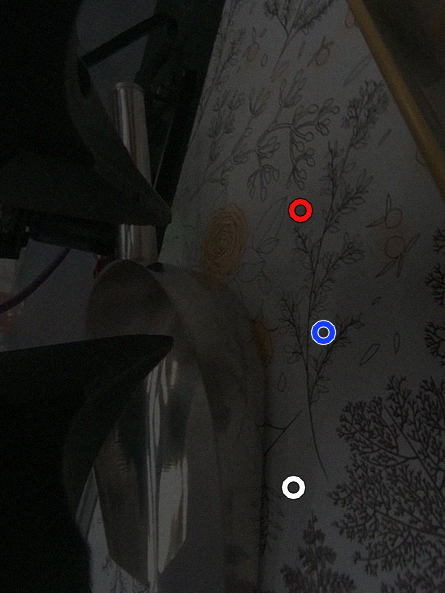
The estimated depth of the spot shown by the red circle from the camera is 162 mm.
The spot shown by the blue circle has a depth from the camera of 145 mm.
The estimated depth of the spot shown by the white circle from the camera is 146 mm.
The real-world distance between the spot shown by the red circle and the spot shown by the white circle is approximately 100 mm.
